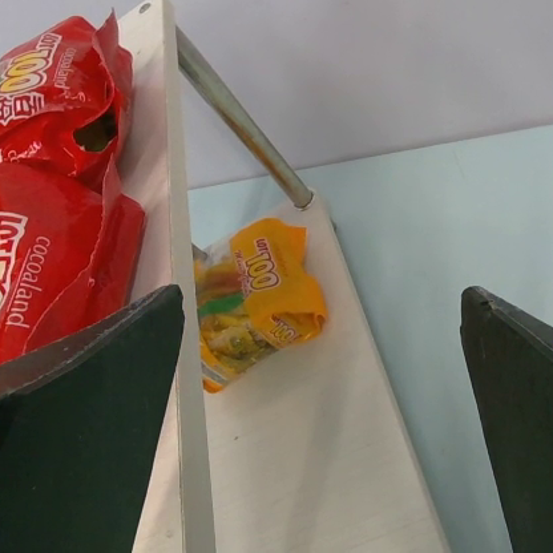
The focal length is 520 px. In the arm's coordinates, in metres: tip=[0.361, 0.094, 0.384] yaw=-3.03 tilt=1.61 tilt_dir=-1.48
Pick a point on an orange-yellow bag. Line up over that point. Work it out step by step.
Orange-yellow bag: pixel (259, 303)
Where the gripper would land: (550, 540)
Error right in the image: about -0.190 m
Error up in the image: about 0.192 m
Image right, in the arm's axes = (cos(yaw), sin(yaw)) = (cos(-3.03), sin(-3.03)) = (-0.994, -0.111)
Image up, in the arm's axes = (-sin(yaw), cos(yaw)) = (0.111, -0.994)
Move = error right * image right + error up * image up = -0.190 * (-0.994, -0.111) + 0.192 * (0.111, -0.994) = (0.210, -0.170) m
Goal = tip + move = (0.361, 0.094) + (0.210, -0.170) = (0.571, -0.076) m
Distance to move = sqrt(0.210^2 + (-0.170)^2) = 0.270 m
Lined up before moving (within 0.02 m)? 0.270 >= 0.02, so no
